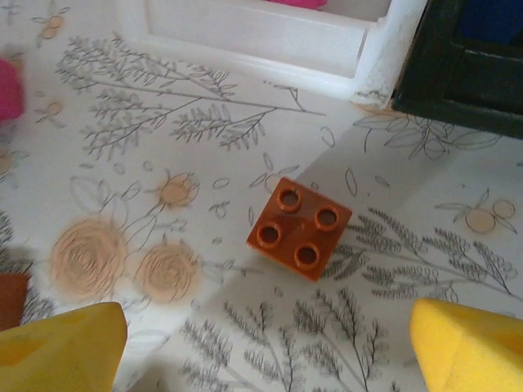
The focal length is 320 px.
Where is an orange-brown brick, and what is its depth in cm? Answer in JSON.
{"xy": [298, 228], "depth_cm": 12.5}
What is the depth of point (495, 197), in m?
0.136
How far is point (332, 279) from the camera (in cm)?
13.7
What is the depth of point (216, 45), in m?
0.130
